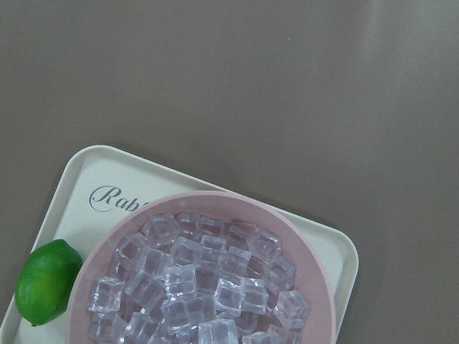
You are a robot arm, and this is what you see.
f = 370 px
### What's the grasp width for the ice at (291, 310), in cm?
Approx. 2.7 cm

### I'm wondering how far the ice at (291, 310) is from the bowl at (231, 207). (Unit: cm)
Approx. 10.0 cm

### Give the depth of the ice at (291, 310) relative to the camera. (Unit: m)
Approx. 0.309 m

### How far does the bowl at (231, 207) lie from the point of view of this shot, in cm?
Approx. 30.6 cm

